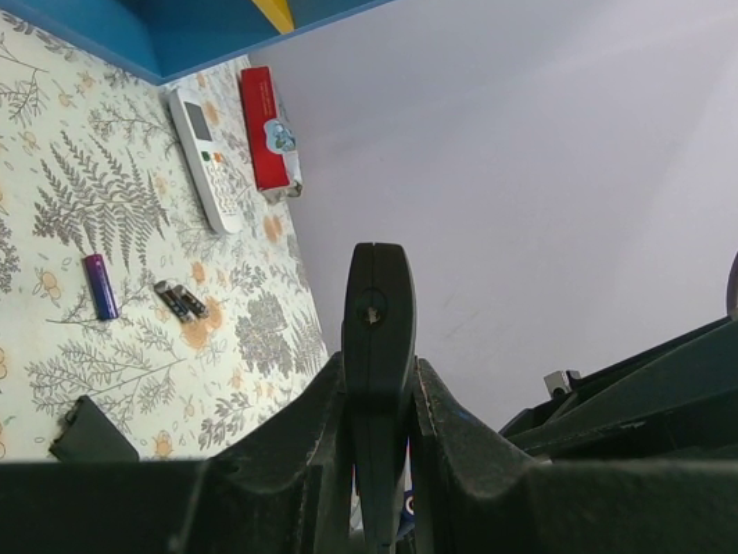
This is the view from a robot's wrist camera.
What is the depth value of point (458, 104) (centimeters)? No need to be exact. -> 84cm
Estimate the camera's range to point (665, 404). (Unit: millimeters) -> 172mm
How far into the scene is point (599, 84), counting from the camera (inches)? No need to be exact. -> 31in
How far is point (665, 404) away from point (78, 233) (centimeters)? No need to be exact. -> 34cm
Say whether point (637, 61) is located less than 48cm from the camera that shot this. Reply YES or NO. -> NO
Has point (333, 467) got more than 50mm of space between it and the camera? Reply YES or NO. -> YES
